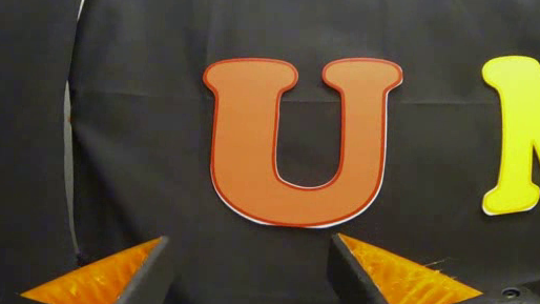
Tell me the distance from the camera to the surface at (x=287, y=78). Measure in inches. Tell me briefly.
The surface at (x=287, y=78) sits about 20.3 in away.

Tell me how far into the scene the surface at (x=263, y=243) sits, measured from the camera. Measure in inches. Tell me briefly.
It's roughly 20.5 in from the lens.

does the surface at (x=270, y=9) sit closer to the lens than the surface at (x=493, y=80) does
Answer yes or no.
No

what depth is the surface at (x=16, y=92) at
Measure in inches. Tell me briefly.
Its depth is about 17.2 in.

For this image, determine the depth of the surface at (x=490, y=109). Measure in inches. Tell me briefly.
Looks like 17.3 in.

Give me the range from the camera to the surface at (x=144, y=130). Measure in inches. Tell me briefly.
Roughly 21.7 in from the viewpoint.

